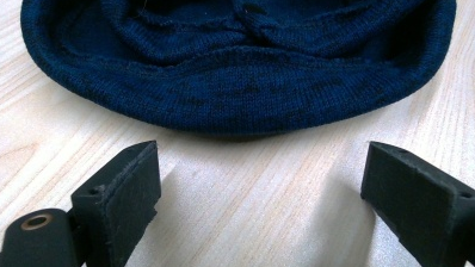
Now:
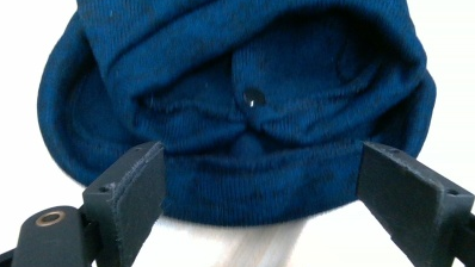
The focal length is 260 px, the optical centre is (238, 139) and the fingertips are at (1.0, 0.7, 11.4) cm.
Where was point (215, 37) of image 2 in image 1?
out of view
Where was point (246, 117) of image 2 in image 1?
[244, 25]
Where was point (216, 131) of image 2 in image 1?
[212, 37]
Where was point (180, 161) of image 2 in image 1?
[170, 68]
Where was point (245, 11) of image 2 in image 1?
out of view
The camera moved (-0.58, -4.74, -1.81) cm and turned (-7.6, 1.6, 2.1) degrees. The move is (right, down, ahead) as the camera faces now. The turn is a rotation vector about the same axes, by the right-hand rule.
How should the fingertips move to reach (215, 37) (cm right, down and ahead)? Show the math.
Match in image 1: out of view, so can't triangulate
Depth by eye ≈ 12.3 cm
Right of the camera = (x − centre x) × depth ÷ focal length = (215 − 238) × 12.3 ÷ 260 = -1.1 cm
Down from the camera = (y − centre y) × depth ÷ focal length = (37 − 139) × 12.3 ÷ 260 = -4.8 cm
Offset = (right, down, depth) − fingertips = (-1.1, -4.8, 12.3) − (1.0, 0.7, 11.4) = (-2.1, -5.5, 0.9) cm
Between the fingers? no
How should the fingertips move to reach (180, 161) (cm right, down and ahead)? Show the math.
Match in image 1: (170, 68)
Lens distortion: small
Corrected for the turn = (170, 68) rotated by (7.6, -1.6, -2.1) degrees = (155, 31)
Parallax in y = 31 − 161 = -130 px
Pixels from centre = 31 − 139 = -108 px
Depth = (focal length × move down − pixels from centre × move ahead) ÷ parallax = (260 × (-4.74) − (-108) × (-1.81)) ÷ (-130) = (-1232.4 − 195.48) ÷ (-130) = -1427.88 ÷ (-130) = 11.0 cm
Right of the camera = (x − centre x) × depth ÷ focal length = (180 − 238) × 11.0 ÷ 260 = -2.5 cm
Down from the camera = (y − centre y) × depth ÷ focal length = (161 − 139) × 11.0 ÷ 260 = 0.9 cm
Offset = (right, down, depth) − fingertips = (-2.5, 0.9, 11.0) − (1.0, 0.7, 11.4) = (-3.5, 0.2, -0.4) cm
Between the fingers? maybe
